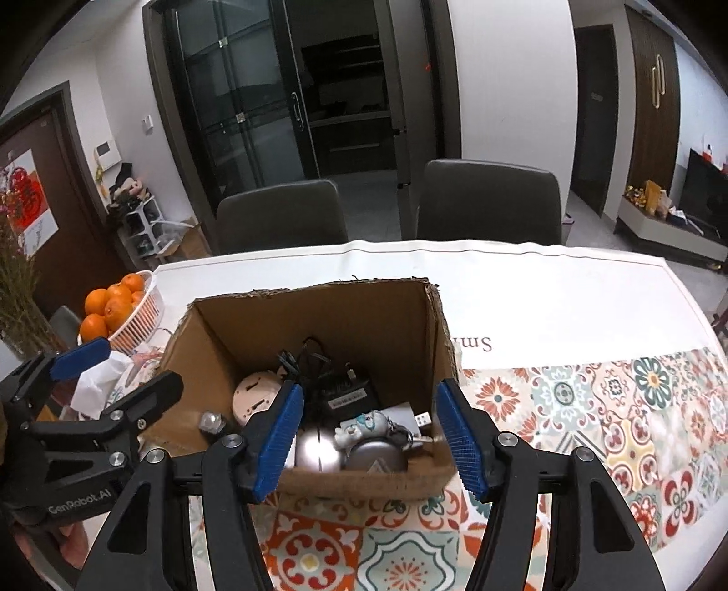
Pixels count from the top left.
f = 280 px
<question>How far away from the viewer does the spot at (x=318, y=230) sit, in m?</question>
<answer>0.61 m</answer>
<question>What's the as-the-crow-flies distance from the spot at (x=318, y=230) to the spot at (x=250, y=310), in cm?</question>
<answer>41 cm</answer>
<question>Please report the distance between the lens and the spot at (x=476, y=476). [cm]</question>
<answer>7 cm</answer>
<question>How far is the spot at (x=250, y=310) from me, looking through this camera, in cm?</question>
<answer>25 cm</answer>
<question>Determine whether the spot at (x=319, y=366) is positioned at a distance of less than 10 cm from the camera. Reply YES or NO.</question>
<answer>NO</answer>
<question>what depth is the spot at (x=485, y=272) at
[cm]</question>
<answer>44 cm</answer>
